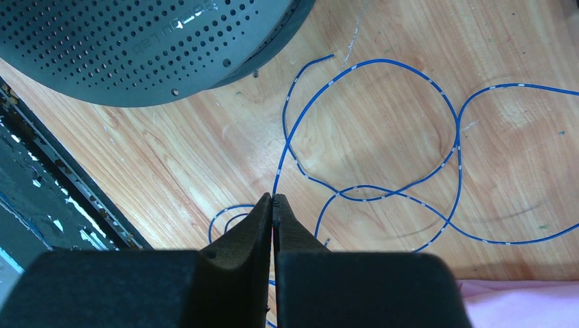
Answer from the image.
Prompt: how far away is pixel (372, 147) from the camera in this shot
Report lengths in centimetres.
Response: 20.0 cm

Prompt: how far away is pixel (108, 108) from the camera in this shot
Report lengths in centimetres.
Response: 22.4 cm

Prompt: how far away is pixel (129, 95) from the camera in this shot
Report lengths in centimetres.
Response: 14.4 cm

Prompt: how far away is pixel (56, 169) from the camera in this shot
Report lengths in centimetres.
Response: 26.5 cm

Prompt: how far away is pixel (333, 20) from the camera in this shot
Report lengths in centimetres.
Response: 17.7 cm

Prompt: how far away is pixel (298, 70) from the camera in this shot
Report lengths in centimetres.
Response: 19.1 cm

